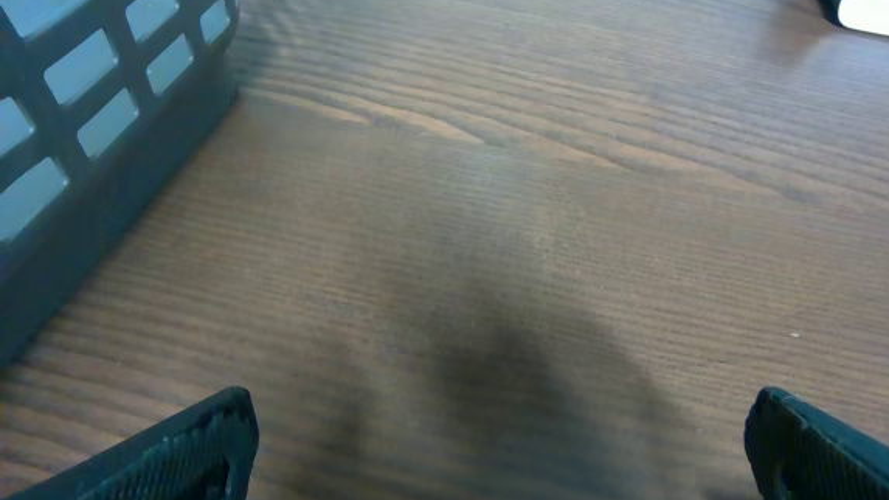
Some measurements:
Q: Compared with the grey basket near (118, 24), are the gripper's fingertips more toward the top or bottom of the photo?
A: bottom
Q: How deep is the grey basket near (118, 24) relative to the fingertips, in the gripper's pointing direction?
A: ~4.0 in
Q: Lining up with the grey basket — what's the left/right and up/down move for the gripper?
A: 4.7 in to the left and 2.5 in up
